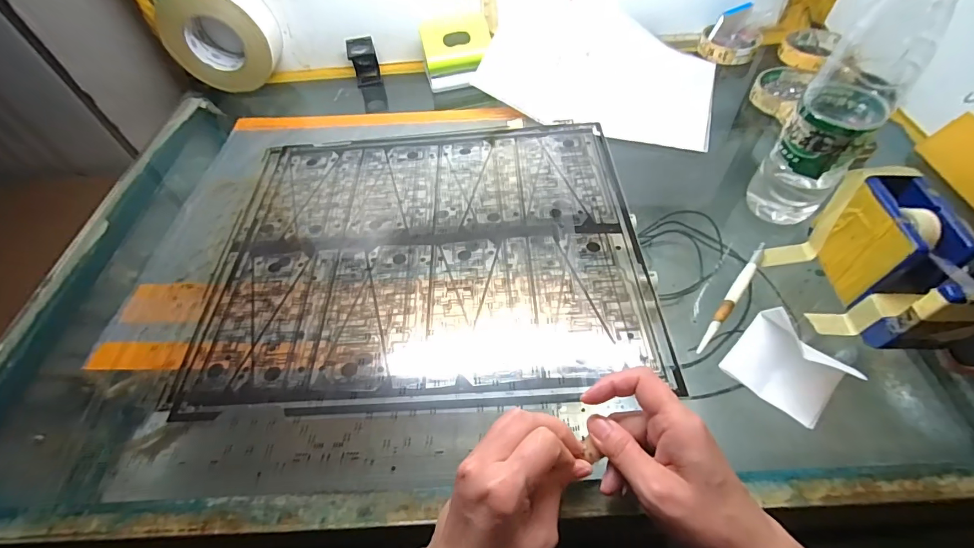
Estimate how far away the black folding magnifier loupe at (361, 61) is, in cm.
62.7
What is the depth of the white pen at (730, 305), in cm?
36.0
